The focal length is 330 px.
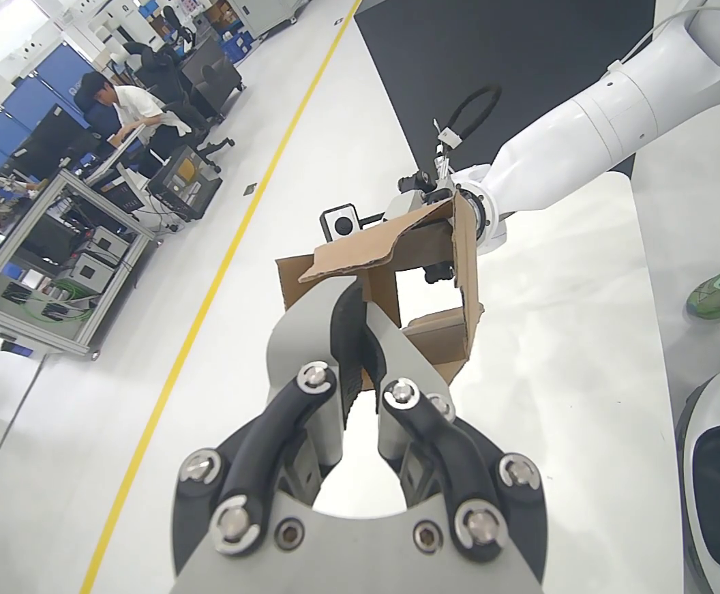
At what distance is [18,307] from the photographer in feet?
7.023

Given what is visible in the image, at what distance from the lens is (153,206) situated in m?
2.825

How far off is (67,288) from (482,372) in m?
3.185

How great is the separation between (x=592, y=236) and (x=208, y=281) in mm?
2238

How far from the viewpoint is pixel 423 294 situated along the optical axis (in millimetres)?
611

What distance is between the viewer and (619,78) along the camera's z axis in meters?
0.292

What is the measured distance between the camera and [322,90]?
2.997 metres

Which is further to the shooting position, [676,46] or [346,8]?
[346,8]

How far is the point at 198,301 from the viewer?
217.7cm

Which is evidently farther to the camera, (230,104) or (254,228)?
(230,104)

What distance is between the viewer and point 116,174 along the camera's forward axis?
2641mm

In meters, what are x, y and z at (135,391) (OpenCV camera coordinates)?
(-1.445, 0.608, 2.018)

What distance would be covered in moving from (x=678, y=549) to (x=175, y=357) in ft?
7.409

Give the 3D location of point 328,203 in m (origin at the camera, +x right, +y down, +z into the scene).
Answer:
(-0.191, -0.576, 2.029)

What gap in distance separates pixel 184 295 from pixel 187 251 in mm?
503

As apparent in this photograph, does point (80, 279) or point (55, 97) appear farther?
point (55, 97)

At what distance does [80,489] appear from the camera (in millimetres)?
1818

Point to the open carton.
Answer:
(436, 284)
